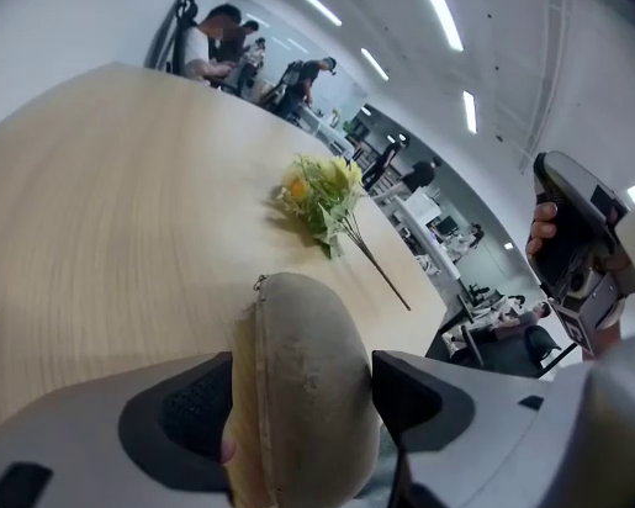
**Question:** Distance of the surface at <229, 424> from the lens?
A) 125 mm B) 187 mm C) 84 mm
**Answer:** C

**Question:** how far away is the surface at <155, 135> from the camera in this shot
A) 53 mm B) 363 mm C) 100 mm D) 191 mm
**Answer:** D

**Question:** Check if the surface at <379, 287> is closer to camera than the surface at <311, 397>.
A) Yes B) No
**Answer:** B

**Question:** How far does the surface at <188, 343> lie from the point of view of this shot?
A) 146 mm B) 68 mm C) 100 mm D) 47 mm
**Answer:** C

